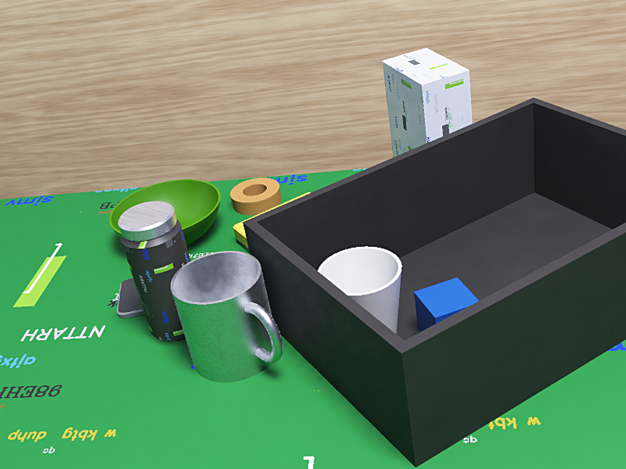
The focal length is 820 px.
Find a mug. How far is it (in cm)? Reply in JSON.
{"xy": [228, 323], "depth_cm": 74.8}
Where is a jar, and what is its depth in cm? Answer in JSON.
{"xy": [155, 263], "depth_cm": 79.4}
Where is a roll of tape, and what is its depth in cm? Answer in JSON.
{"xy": [256, 196], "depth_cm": 105.5}
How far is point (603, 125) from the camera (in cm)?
85.5
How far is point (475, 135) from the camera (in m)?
0.90
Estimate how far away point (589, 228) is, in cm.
90.6
